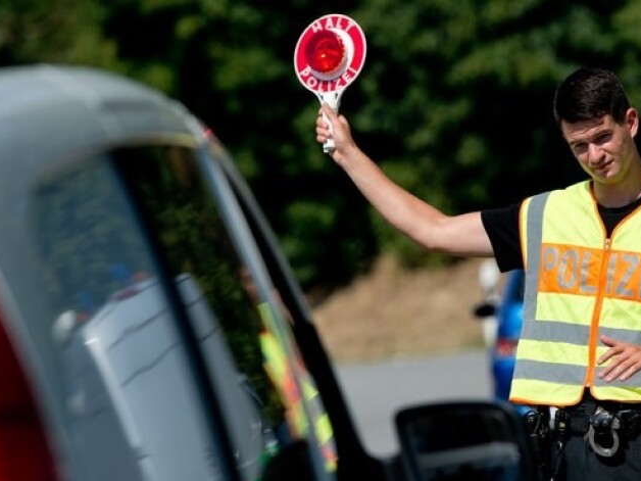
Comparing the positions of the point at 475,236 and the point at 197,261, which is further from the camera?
the point at 475,236

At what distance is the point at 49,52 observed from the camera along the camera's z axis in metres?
48.4

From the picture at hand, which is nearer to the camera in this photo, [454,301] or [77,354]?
[77,354]

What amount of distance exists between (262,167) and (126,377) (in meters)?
45.6

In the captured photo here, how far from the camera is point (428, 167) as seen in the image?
50085mm

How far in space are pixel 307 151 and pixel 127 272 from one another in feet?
150

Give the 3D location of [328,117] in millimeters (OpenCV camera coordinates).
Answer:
(19, -304, 10266)

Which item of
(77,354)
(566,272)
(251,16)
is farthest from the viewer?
(251,16)

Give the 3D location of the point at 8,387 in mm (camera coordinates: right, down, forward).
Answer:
(-311, 147, 4134)

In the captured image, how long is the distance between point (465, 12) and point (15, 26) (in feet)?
19.6

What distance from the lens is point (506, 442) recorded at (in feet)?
30.2

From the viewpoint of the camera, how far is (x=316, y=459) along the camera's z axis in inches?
267

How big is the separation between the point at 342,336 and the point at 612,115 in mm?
38601

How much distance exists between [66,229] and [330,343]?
43.6 meters

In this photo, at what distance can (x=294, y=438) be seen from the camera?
659 centimetres

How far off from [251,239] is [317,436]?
1.71ft

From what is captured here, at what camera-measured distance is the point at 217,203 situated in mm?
6792

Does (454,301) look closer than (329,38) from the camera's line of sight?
No

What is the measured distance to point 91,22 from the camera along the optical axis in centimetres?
4969

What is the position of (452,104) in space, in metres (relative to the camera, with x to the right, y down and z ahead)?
(1.57, -1.62, 49.30)

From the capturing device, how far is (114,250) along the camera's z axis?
516 centimetres

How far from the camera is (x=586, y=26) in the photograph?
4763 centimetres

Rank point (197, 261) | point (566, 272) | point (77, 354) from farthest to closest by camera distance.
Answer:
point (566, 272) → point (197, 261) → point (77, 354)
